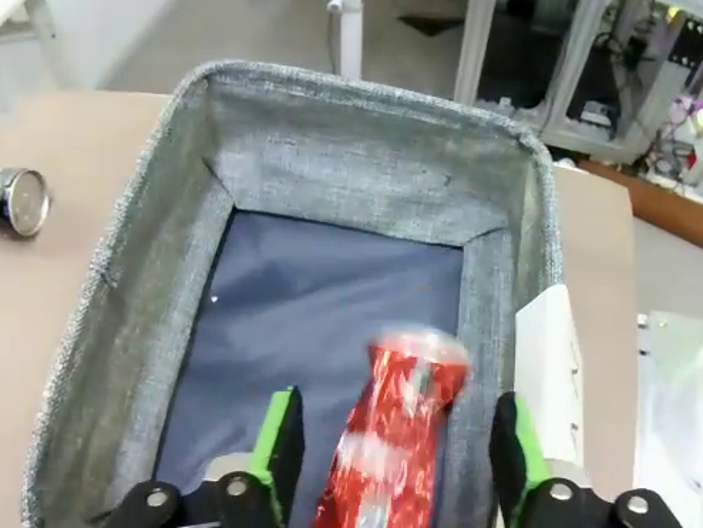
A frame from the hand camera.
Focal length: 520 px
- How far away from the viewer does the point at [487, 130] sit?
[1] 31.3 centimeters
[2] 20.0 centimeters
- [1] 31.3 centimeters
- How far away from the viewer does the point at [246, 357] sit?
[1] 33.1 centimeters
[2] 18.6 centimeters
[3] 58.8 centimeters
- [1] 33.1 centimeters
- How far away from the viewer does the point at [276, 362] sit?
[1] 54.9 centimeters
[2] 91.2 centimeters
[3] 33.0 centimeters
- [3] 33.0 centimeters
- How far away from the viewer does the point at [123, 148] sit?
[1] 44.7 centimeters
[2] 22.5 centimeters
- [1] 44.7 centimeters
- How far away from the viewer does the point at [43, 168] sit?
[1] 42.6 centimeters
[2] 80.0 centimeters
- [1] 42.6 centimeters
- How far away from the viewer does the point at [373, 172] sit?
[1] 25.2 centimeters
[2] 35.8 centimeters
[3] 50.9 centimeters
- [2] 35.8 centimeters
